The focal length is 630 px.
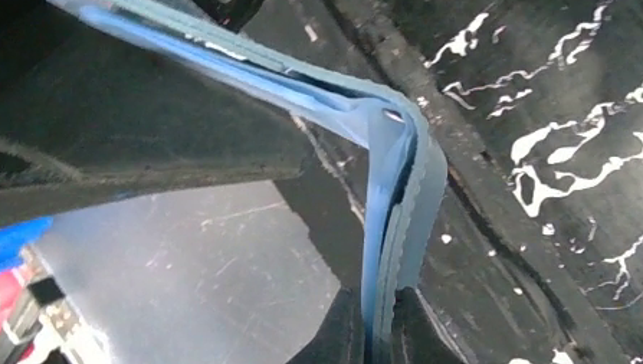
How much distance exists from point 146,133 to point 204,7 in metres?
0.309

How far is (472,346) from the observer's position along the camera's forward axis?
0.383m

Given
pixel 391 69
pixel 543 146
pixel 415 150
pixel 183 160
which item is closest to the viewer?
pixel 415 150

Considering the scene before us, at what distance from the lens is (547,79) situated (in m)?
0.302

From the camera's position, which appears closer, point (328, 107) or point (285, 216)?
point (328, 107)

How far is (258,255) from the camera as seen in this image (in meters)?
0.484

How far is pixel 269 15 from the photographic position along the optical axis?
0.409 metres

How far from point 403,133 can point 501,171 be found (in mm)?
237

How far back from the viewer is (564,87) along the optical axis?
29.7 cm

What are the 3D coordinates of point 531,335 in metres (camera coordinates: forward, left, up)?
(0.354, -0.124, -0.091)

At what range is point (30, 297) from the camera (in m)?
0.712

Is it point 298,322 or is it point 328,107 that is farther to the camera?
point 298,322

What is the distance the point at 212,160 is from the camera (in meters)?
0.153

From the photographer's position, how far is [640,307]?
303 millimetres

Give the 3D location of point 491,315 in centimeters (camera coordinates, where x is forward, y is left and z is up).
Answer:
(36.8, -10.4, -8.1)

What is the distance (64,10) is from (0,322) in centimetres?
75.4

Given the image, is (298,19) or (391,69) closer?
(391,69)

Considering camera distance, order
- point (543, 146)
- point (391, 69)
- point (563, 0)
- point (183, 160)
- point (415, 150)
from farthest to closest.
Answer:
point (391, 69) → point (543, 146) → point (563, 0) → point (183, 160) → point (415, 150)

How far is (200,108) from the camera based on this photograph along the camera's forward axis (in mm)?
161

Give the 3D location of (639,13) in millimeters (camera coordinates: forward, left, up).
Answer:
(267, -141, 75)

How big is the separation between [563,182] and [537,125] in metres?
0.032

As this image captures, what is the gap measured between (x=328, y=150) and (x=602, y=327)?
197mm

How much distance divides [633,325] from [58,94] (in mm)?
291
